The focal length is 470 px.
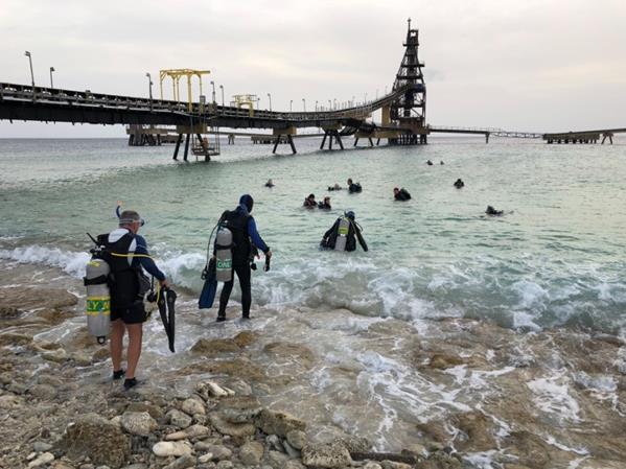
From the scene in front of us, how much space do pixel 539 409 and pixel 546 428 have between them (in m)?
0.40

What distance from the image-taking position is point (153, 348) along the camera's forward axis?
7229 millimetres

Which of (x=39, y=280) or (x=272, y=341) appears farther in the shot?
(x=39, y=280)

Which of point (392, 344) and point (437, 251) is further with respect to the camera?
point (437, 251)

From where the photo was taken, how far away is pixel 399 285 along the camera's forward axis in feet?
34.4

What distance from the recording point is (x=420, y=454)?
466cm

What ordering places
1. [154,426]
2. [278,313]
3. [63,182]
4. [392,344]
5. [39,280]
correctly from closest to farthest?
[154,426]
[392,344]
[278,313]
[39,280]
[63,182]

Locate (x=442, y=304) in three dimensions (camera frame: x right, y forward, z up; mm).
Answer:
(2636, 9481, -1425)

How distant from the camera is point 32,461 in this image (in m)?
4.18

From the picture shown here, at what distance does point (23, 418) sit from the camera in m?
4.93

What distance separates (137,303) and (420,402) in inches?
144

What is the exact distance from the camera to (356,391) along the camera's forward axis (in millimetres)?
5956

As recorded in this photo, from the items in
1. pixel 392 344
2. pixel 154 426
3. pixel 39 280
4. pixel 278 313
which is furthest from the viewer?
pixel 39 280

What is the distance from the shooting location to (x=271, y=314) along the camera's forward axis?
896 centimetres

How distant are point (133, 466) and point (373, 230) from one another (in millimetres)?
13866

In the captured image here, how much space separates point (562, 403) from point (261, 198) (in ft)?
72.8

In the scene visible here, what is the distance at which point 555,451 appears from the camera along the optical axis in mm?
4844

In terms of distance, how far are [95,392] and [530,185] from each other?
106 feet

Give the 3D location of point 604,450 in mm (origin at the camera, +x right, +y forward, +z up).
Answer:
(3048, 4871, -2261)

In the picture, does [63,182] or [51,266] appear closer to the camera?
[51,266]

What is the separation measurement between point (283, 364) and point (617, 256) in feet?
36.1

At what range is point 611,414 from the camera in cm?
558

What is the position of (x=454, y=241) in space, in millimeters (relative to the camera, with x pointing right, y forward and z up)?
(4578, 15127, -239)
